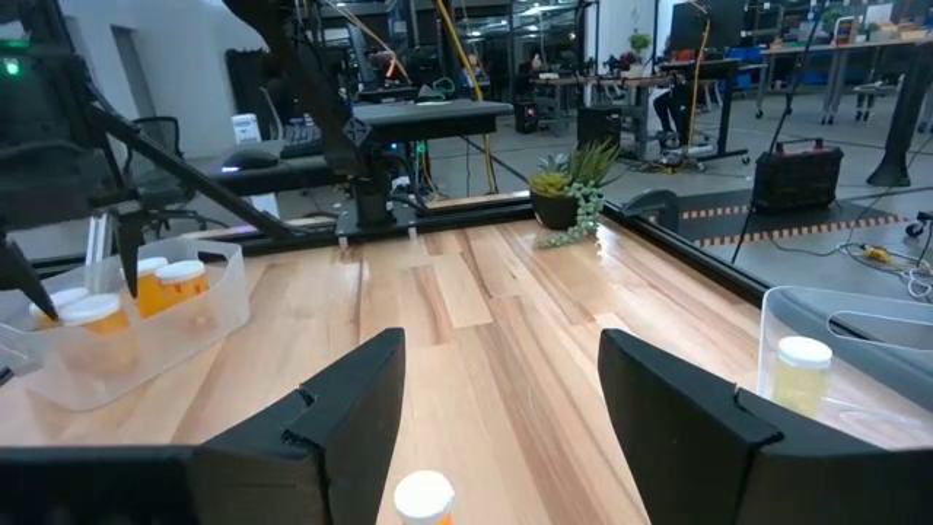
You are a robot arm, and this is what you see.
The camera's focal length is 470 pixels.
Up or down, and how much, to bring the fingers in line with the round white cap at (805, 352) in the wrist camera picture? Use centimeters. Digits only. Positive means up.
-9.4
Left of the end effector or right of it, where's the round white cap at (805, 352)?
right
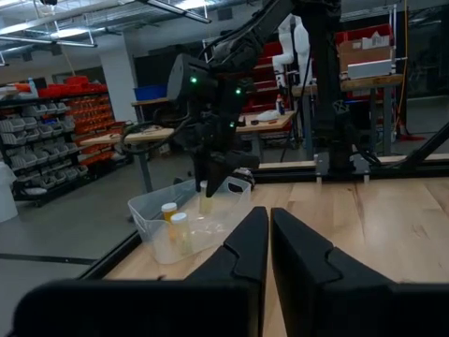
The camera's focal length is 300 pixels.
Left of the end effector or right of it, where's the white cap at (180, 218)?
left
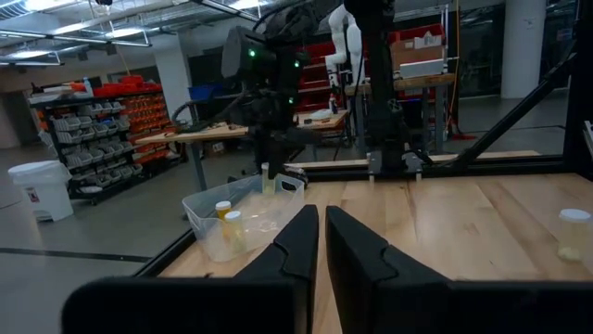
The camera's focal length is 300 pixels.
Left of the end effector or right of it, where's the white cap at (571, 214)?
right
